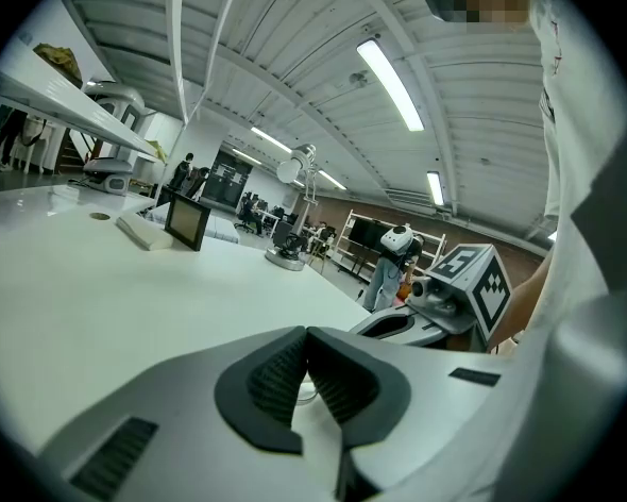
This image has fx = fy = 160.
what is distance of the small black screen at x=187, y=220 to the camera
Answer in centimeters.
33
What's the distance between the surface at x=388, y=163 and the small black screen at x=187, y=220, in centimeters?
385
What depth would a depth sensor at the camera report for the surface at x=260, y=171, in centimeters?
441
